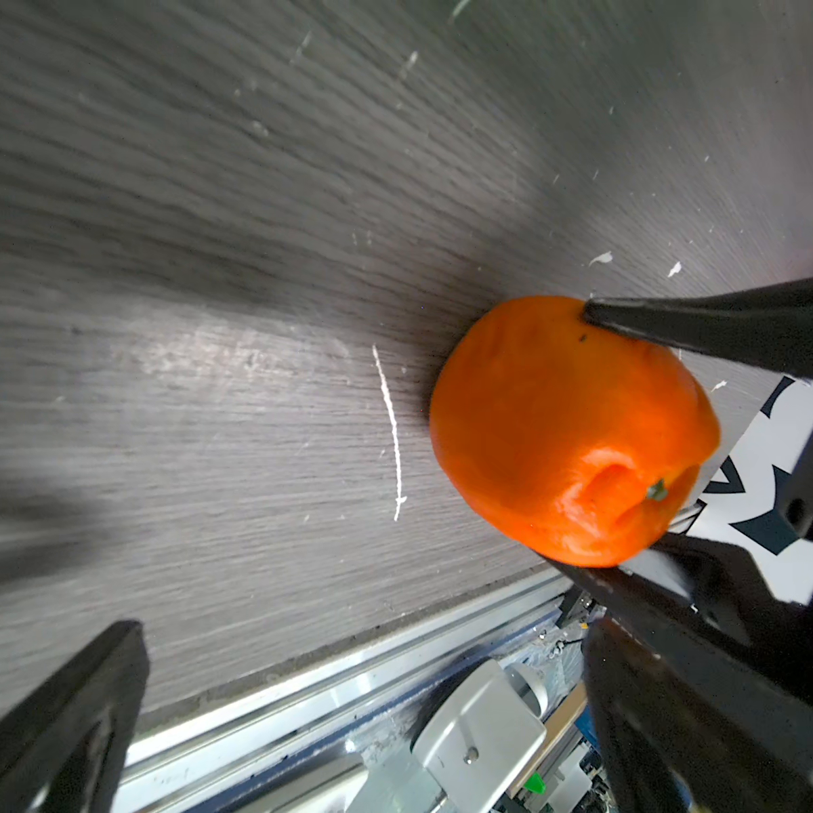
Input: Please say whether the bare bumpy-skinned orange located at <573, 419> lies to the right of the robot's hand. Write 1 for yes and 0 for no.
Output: 1
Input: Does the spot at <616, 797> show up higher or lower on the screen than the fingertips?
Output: lower
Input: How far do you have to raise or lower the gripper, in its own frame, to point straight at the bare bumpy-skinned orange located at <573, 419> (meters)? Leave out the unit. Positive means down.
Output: -0.034
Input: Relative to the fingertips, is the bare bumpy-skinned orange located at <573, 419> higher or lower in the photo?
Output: higher
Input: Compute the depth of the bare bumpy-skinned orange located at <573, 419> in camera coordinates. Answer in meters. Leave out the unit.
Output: 0.107
